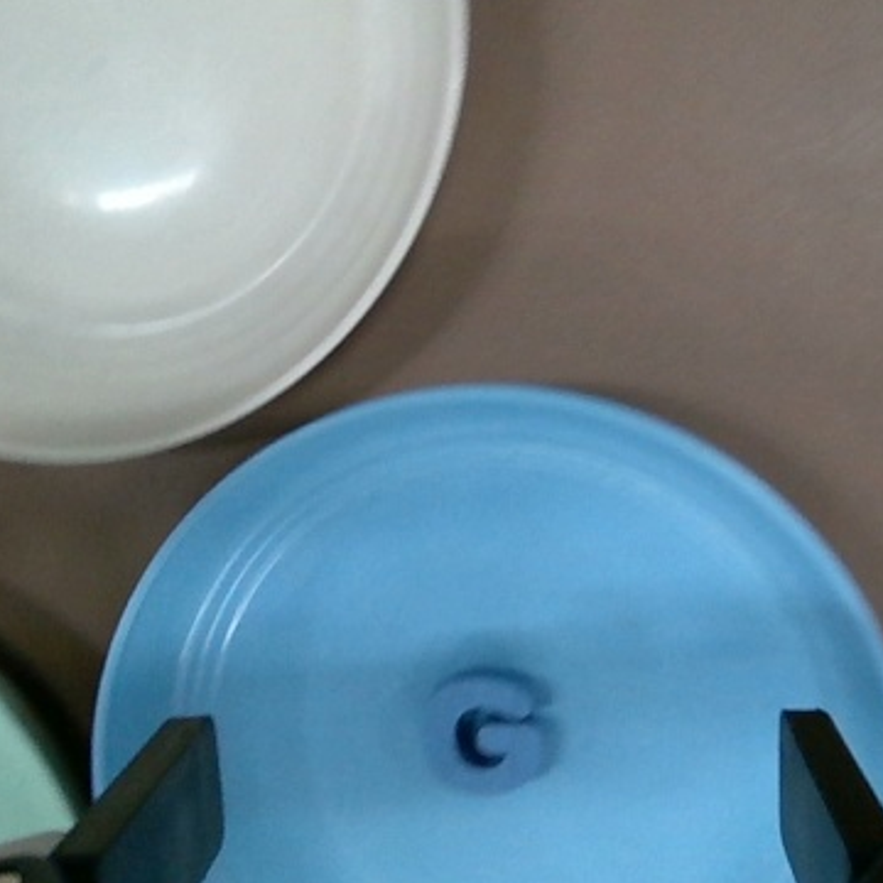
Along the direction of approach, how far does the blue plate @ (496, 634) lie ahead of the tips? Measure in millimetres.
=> about 72 millimetres
